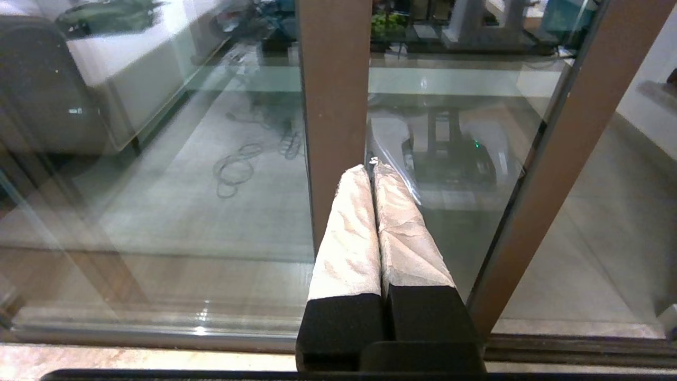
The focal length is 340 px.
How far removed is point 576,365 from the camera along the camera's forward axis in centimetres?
96.2

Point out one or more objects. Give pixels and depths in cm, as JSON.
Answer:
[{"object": "brown frame post", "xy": [333, 106], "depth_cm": 42.3}]

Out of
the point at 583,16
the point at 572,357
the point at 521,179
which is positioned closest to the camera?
the point at 583,16

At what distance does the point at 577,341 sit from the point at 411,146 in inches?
36.10

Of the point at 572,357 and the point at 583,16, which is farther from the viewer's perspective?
the point at 572,357

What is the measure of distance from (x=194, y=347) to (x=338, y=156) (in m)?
0.823

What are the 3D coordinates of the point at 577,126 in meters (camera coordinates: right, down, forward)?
(0.343, -0.098, 0.486)

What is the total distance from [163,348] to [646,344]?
1.404 m

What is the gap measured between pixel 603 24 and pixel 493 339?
0.889 metres

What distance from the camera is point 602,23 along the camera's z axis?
397mm

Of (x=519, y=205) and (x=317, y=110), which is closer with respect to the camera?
(x=317, y=110)

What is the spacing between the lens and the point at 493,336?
1.019 m

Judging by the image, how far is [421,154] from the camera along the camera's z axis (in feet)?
1.761

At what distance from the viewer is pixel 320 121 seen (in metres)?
0.438

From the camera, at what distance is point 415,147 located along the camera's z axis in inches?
20.72

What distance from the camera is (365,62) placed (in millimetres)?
387

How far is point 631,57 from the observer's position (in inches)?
16.11

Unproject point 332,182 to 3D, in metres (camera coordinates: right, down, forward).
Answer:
(-0.007, -0.019, 0.507)
